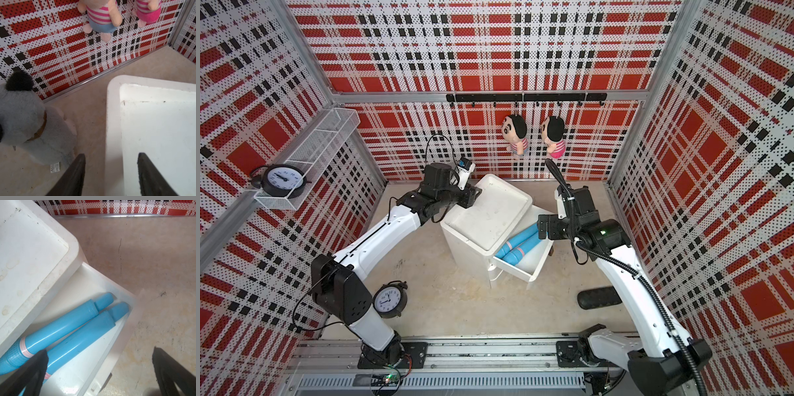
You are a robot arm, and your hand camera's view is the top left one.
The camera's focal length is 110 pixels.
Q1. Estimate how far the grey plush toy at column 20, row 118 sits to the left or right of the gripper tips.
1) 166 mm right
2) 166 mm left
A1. 2

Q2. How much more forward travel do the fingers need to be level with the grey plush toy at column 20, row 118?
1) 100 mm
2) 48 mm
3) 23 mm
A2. 1

